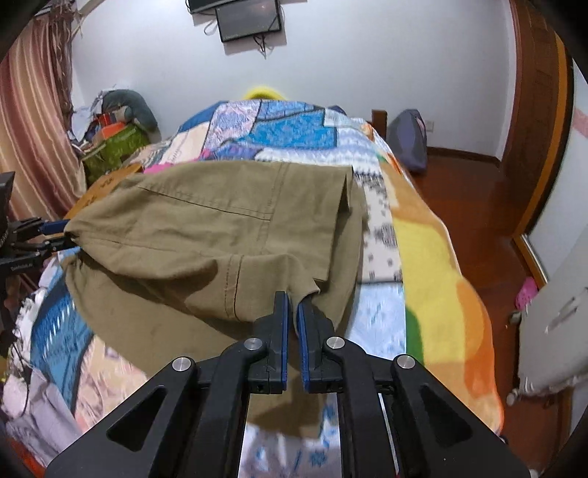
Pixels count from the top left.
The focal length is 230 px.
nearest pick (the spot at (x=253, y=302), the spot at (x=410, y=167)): the spot at (x=253, y=302)
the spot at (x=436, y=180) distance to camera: 48.9 inches
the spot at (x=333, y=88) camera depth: 48.4 inches
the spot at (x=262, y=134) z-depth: 20.3 inches
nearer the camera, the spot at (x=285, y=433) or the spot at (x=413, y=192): the spot at (x=285, y=433)
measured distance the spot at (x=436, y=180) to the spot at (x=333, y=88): 36.3 inches
